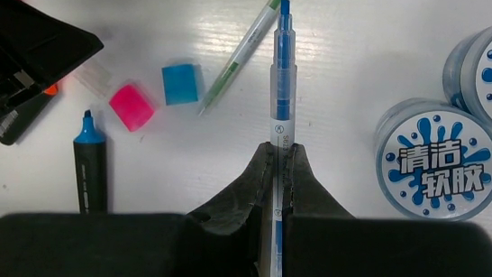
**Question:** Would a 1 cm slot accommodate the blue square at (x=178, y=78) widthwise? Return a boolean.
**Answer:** False

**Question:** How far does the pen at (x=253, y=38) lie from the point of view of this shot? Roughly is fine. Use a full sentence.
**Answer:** Looking through the camera, the pen at (x=253, y=38) is about 27 cm away.

